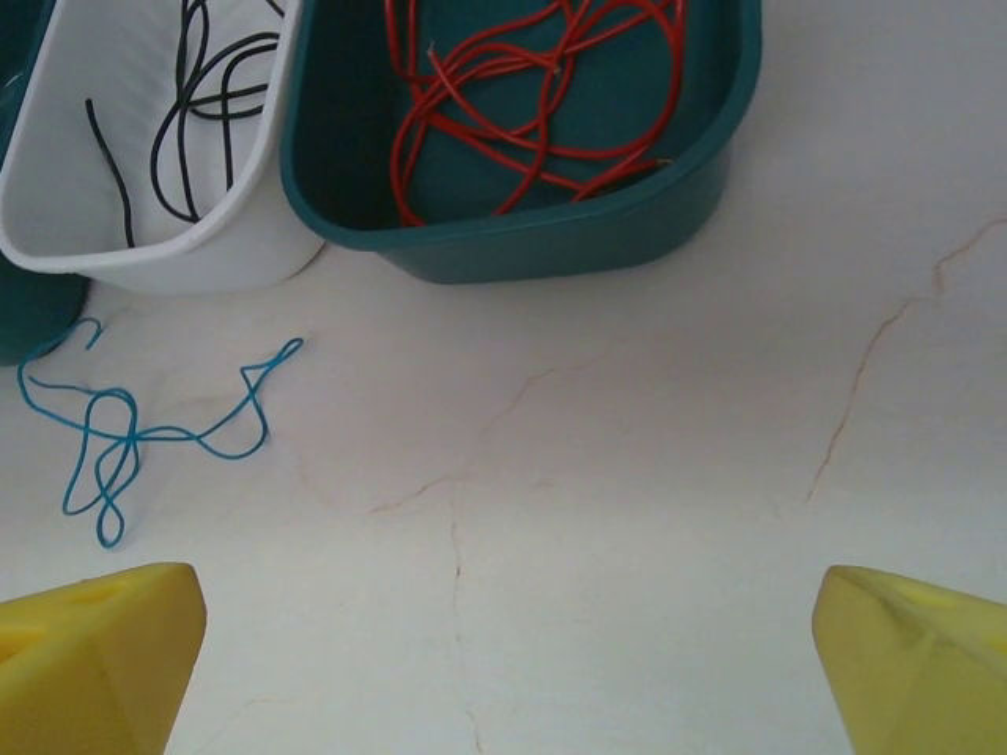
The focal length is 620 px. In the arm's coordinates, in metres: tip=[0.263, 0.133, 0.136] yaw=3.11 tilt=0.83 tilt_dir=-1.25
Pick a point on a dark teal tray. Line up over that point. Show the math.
Dark teal tray: at (348, 98)
Where the gripper would land: (637, 583)
Gap right in the image ≈ -0.101 m
Gap up in the image ≈ 0.191 m
Image right, in the arm's axes = (cos(yaw), sin(yaw)) = (cos(3.11), sin(3.11)) = (-1.000, 0.032)
Image up, in the arm's axes = (-sin(yaw), cos(yaw)) = (-0.032, -1.000)
Move = gap right · image right + gap up · image up = -0.101 · (-1.000, 0.032) + 0.191 · (-0.032, -1.000) = (0.095, -0.194) m
Target = tip + move = (0.263, 0.133) + (0.095, -0.194) = (0.358, -0.061) m
Length of the move = √(0.095² + (-0.194)²) = 0.216 m
Already lined up (within 0.02 m)? 0.216 ≥ 0.02, so no
